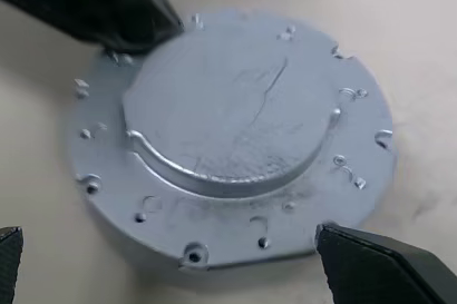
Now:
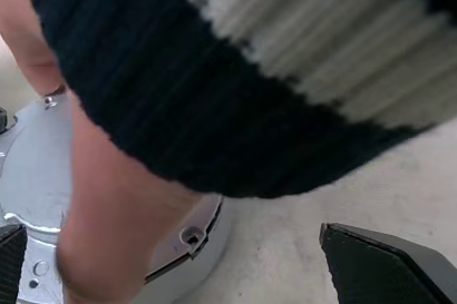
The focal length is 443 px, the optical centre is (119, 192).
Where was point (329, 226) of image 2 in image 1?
on the gripper
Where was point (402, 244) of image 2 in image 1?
on the gripper
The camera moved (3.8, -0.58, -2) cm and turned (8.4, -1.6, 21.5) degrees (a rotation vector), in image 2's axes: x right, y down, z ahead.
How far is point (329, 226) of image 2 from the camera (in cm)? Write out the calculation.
Match in image 1: it moves with the camera, so can't triangulate
Depth by eye ≈ 9.5 cm
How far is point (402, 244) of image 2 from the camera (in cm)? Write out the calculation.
Match in image 1: it moves with the camera, so can't triangulate
Depth by eye ≈ 7.7 cm
